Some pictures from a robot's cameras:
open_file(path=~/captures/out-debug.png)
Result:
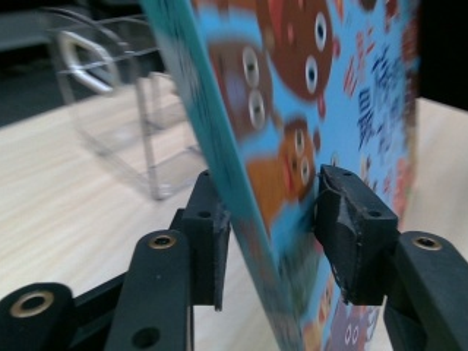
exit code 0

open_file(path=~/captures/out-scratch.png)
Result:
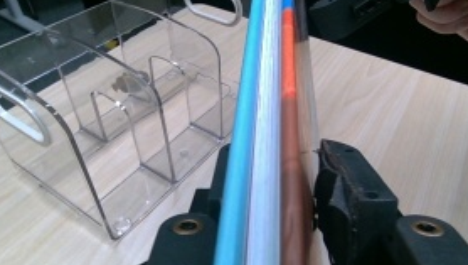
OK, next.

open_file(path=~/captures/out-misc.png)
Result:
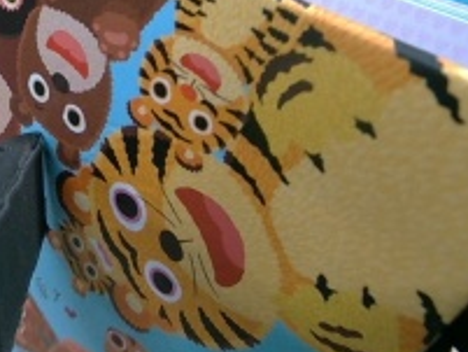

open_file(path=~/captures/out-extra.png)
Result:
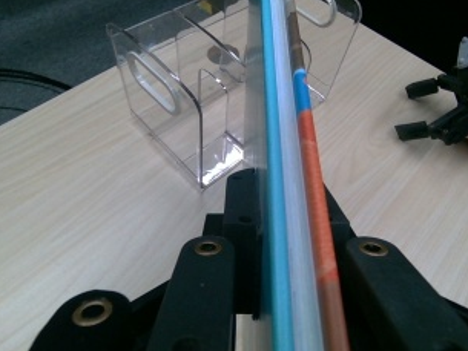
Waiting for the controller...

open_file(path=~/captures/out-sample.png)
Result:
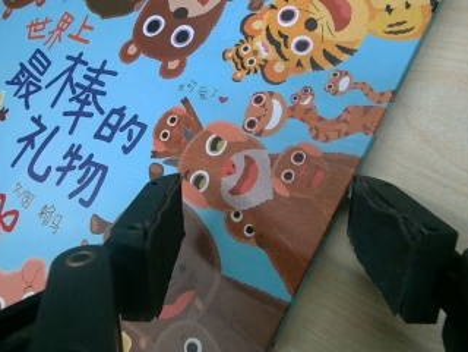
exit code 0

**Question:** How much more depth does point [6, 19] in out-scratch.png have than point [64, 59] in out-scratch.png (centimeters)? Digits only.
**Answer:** 166.2

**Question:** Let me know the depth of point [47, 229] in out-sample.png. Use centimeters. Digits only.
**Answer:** 16.4

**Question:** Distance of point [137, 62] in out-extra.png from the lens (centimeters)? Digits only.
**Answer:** 32.4

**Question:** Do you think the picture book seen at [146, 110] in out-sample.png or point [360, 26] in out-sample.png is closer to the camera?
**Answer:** point [360, 26] in out-sample.png

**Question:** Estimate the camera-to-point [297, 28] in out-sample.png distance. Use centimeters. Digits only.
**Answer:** 12.8

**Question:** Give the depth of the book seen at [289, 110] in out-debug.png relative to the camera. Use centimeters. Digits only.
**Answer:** 8.8

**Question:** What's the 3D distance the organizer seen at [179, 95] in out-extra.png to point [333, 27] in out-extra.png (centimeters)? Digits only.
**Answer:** 23.6

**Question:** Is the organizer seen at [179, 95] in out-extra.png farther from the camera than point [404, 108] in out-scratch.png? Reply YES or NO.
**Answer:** NO.

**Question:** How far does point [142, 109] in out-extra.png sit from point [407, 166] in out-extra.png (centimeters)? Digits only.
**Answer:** 35.3

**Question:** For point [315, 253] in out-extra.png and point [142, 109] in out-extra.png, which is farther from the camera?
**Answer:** point [142, 109] in out-extra.png

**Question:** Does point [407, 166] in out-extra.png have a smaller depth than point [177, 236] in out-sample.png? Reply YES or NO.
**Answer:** NO.

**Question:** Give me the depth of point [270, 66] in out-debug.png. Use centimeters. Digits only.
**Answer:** 8.0

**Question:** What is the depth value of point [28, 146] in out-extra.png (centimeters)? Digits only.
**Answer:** 41.0

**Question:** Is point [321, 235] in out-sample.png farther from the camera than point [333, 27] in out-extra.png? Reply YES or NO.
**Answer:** NO.

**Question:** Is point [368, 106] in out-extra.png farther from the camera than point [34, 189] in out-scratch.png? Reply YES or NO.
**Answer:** YES.

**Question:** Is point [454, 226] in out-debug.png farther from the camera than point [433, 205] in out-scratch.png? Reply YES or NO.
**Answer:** NO.

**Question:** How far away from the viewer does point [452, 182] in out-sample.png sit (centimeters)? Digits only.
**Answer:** 10.3

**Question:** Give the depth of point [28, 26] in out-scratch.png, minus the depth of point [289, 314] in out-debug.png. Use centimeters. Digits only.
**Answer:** 186.1

